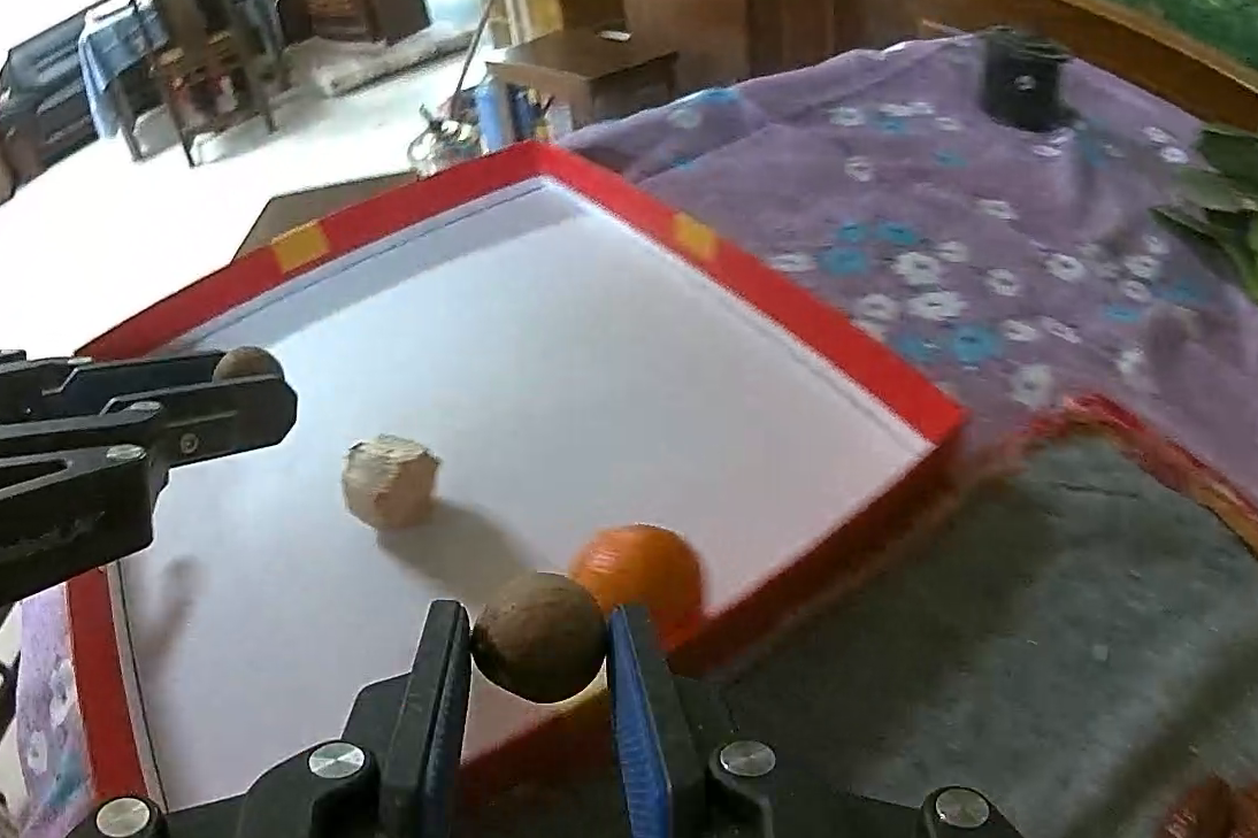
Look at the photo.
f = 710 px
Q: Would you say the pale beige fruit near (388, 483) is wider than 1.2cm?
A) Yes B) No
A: A) Yes
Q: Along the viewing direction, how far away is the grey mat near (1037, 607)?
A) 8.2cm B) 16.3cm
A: B) 16.3cm
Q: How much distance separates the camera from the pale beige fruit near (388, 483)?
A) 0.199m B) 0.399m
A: A) 0.199m
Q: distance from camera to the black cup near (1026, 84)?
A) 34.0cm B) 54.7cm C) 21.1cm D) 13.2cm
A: A) 34.0cm
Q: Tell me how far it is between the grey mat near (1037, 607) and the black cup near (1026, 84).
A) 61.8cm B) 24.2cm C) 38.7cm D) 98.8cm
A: C) 38.7cm
